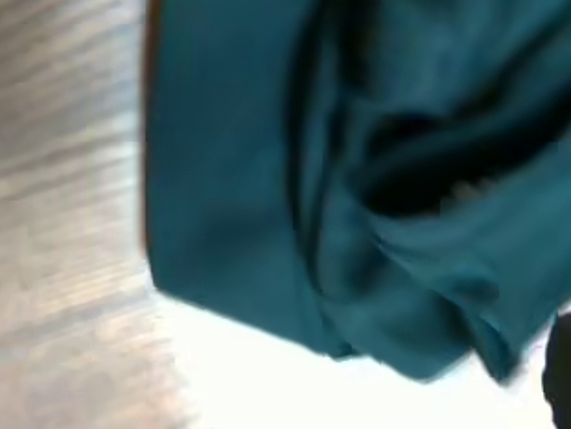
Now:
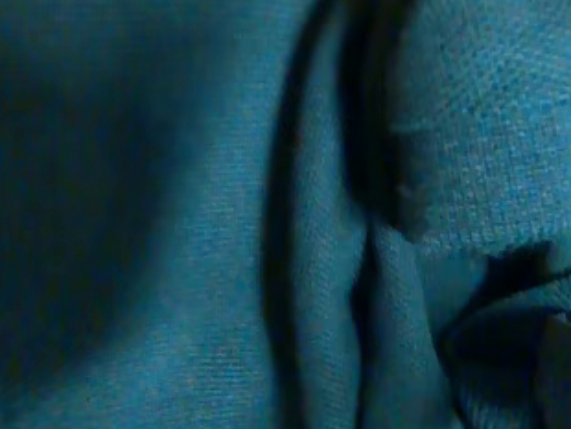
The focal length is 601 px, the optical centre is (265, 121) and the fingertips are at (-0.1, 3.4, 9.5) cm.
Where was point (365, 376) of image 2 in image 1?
[325, 156]
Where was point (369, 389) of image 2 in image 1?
[325, 162]
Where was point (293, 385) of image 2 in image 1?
[296, 154]
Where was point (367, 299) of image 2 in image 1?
[339, 121]
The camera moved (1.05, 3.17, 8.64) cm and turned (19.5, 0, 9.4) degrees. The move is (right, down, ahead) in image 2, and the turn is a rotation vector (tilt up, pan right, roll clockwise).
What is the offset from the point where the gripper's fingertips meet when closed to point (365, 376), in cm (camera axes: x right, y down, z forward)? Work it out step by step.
Same point in image 1: (325, 156)
Lens distortion: small, but there's too little parallax to triangulate reliably
Depth ≈ 9.5 cm
Right of the camera = (x - centre x) · depth / focal length = (365 - 265) · 9.5 / 601 = 1.6 cm
Down from the camera = (y - centre y) · depth / focal length = (376 - 121) · 9.5 / 601 = 4.0 cm
From the fingertips = (right, down, depth) - fingertips = (1.6, 4.0, 9.5) - (-0.1, 3.4, 9.5) = (1.7, 0.6, 0.0) cm
If I closed now, would that point be between the fingertips? yes
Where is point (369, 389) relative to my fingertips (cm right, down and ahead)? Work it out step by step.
Same point in image 1: (325, 162)
Lens distortion: small, but there's too little parallax to triangulate reliably
Depth ≈ 9.4 cm
Right of the camera = (x - centre x) · depth / focal length = (369 - 265) · 9.4 / 601 = 1.6 cm
Down from the camera = (y - centre y) · depth / focal length = (389 - 121) · 9.4 / 601 = 4.2 cm
From the fingertips = (right, down, depth) - fingertips = (1.6, 4.2, 9.4) - (-0.1, 3.4, 9.5) = (1.7, 0.8, -0.1) cm
If I closed now, would that point be between the fingertips? yes
